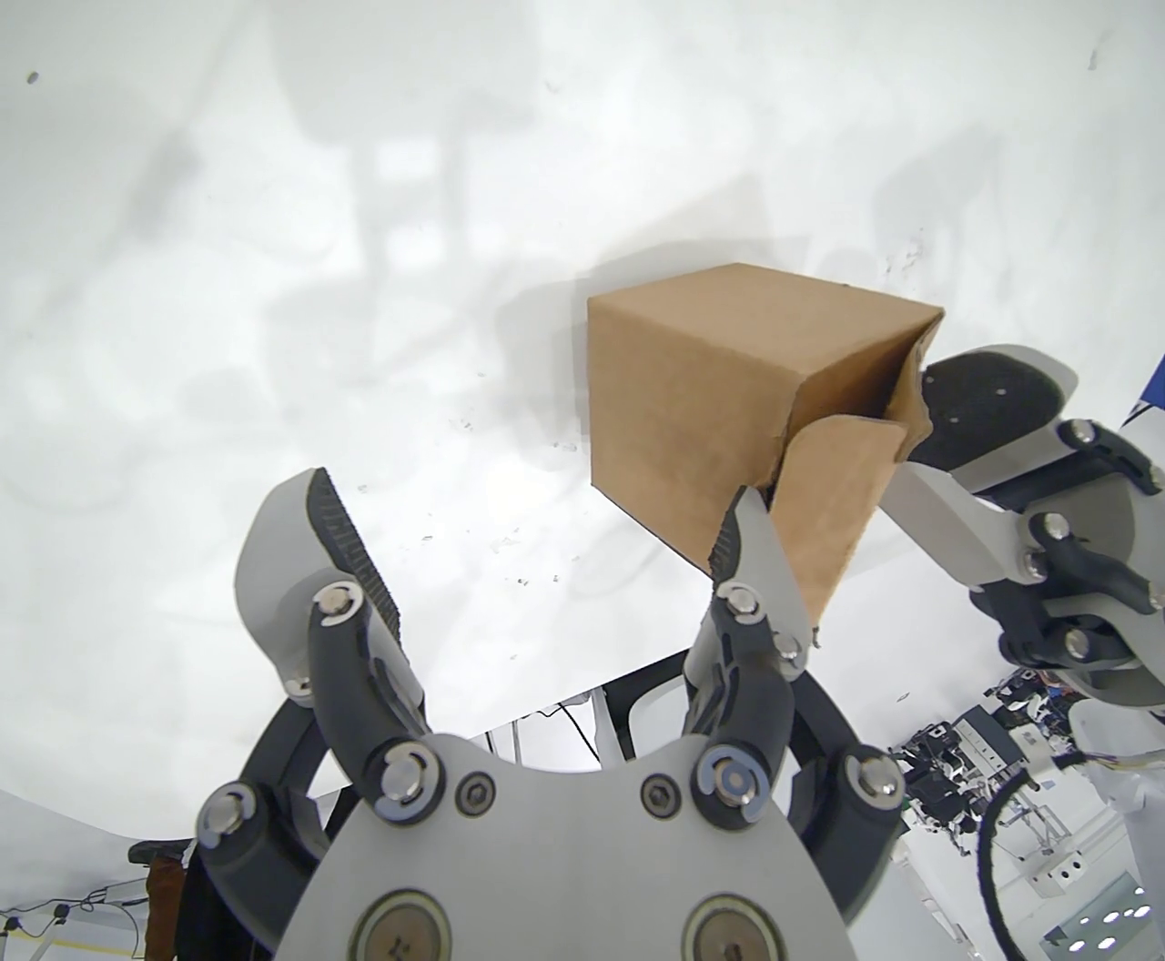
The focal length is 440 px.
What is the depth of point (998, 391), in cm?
13.1
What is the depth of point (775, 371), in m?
0.104
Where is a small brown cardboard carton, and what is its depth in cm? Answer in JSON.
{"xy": [734, 375], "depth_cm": 11.4}
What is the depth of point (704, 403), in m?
0.127
